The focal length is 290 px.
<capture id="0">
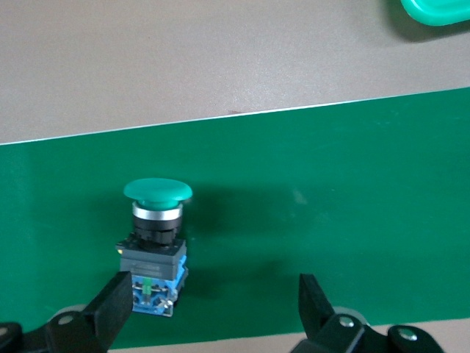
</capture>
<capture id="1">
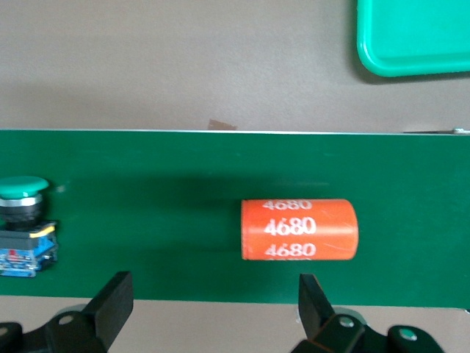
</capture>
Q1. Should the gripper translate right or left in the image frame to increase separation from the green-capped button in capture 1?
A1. Right.

